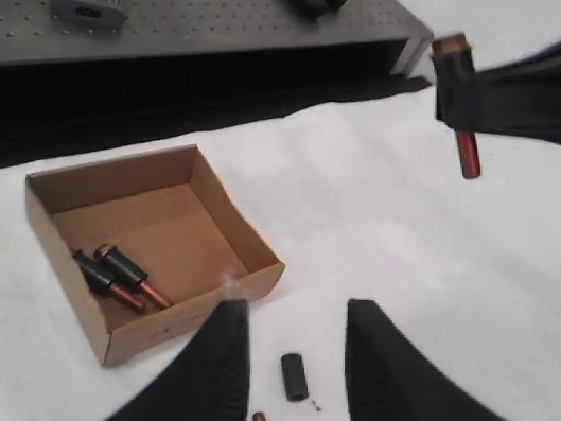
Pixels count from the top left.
- What is the true 3D distance from the spot at x=549, y=221 to the spot at x=407, y=321?
- Straight line: 12.7 inches.
- distance the spot at x=323, y=404 and the spot at x=506, y=410
- My estimate is 7.0 inches.
- Can you estimate how far the spot at x=124, y=382 is from the spot at x=257, y=310?
- Close to 4.8 inches.
- Work out how far the spot at x=377, y=330 is from the camera's viewpoint.
- It's about 3.9 inches away.
- does the spot at x=506, y=410 sit further than 40 inches away from the lens
Return a boolean.
- false
- Depth of the spot at x=323, y=404 from the viewer?
- 16.4 inches, roughly.
- Tell me the distance between the camera and the spot at x=257, y=310.
- Around 17.7 inches.
